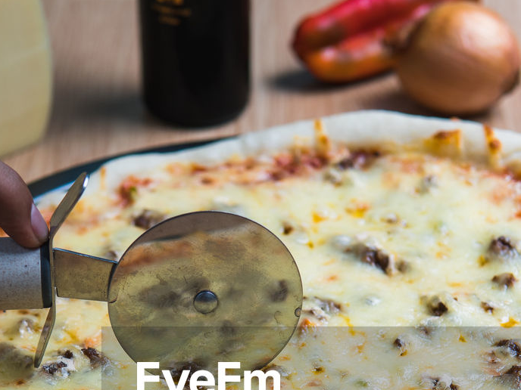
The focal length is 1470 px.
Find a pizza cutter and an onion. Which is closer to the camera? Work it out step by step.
Pizza cutter: at (141, 289), depth ≈ 58.9 cm
Onion: at (459, 58), depth ≈ 79.9 cm
Depths: 58.9 < 79.9
Closer: pizza cutter
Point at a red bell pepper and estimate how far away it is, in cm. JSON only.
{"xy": [383, 13], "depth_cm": 90.3}
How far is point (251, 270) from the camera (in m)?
0.595
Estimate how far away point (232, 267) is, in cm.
59.1
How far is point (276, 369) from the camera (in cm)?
61.8
